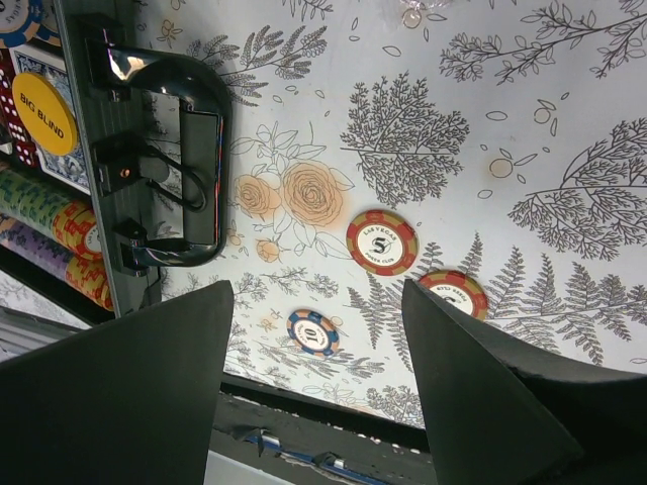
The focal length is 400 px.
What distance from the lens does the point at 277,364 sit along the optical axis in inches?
12.68

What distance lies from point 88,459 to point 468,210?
0.17 metres

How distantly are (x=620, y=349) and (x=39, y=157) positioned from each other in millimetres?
374

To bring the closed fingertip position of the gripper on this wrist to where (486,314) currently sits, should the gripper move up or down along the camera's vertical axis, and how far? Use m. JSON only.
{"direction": "down", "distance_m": 0.020}

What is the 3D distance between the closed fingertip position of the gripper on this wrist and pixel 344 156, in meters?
0.08

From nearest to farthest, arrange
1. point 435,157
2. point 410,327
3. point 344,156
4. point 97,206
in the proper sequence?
point 410,327, point 435,157, point 344,156, point 97,206

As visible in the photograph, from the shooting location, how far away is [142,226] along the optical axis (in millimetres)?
257

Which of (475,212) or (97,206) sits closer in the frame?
(475,212)

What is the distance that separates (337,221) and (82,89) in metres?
0.14

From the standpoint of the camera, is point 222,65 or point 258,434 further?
point 258,434

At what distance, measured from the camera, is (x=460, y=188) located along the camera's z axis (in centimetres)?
18.3

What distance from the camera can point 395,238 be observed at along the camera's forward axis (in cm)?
20.9

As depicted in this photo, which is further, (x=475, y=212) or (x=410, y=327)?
(x=475, y=212)

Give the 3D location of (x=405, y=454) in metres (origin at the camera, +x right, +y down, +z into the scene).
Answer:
(0.065, 0.162, 0.303)

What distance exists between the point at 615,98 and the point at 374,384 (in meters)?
0.22

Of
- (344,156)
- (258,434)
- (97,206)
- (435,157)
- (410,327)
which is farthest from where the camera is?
(258,434)

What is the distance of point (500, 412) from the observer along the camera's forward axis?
0.229ft

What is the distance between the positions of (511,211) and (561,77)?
0.06 meters

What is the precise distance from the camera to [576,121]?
0.493 ft

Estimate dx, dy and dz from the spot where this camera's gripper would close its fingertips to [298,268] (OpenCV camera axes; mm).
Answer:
(-13, -2, 107)

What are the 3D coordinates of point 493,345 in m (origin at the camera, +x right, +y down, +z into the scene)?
(0.038, 0.022, 0.086)

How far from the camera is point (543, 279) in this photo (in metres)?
0.19

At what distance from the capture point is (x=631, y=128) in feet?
0.47

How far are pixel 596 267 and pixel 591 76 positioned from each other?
82 millimetres

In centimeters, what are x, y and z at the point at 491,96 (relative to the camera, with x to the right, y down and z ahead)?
(6.9, -6.0, 15.9)

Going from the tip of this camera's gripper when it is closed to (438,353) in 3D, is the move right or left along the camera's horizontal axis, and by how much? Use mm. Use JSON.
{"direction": "right", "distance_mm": 33}

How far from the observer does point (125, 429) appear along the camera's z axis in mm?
67
